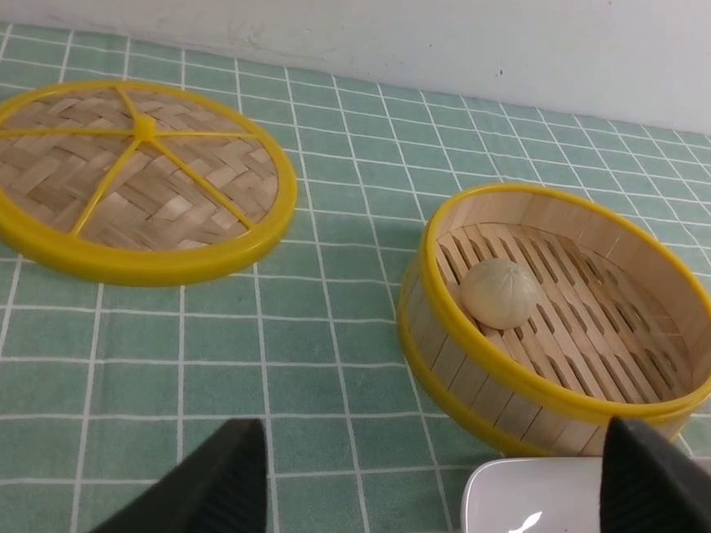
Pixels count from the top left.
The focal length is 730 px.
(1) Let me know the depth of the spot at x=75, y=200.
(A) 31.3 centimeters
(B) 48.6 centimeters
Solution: (B)
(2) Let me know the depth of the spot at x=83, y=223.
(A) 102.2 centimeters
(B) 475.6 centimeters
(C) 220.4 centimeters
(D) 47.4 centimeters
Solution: (D)
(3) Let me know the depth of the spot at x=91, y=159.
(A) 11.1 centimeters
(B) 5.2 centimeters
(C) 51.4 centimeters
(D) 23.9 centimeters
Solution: (C)
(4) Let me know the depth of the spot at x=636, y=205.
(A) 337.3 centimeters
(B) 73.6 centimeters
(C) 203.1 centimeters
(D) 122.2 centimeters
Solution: (B)
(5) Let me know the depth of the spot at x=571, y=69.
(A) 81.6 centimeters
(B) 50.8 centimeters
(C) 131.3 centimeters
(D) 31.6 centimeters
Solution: (A)
